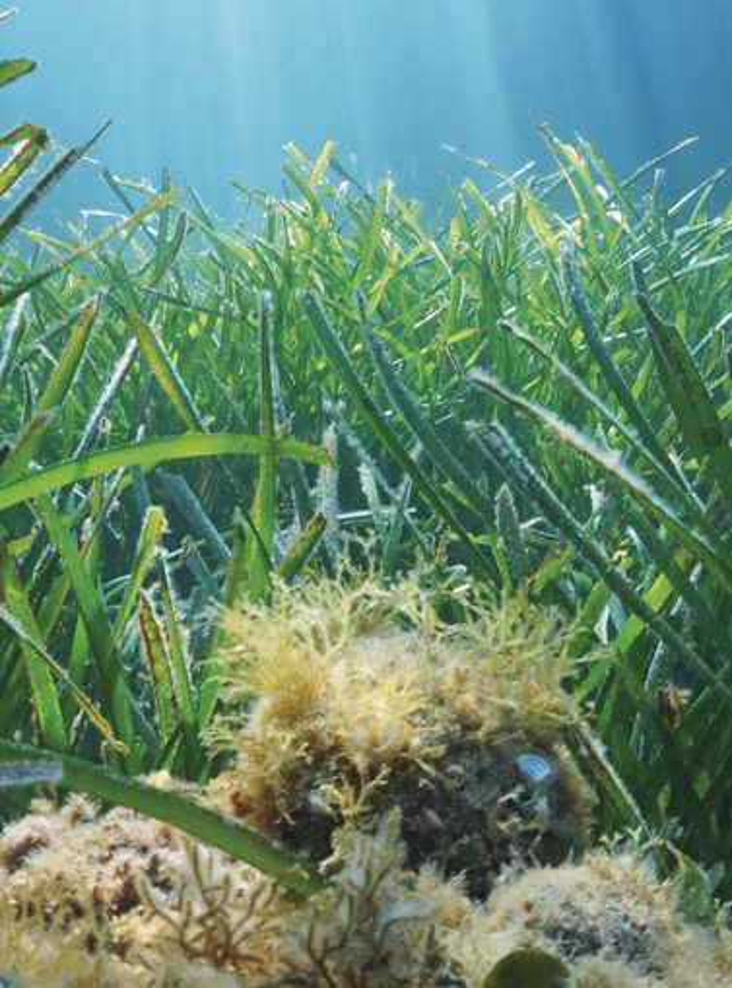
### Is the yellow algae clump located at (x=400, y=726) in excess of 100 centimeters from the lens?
No.

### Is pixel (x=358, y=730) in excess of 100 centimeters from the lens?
No.

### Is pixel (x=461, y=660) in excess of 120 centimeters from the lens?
No.

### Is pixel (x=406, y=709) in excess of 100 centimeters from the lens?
No.

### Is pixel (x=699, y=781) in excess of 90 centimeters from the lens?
No.

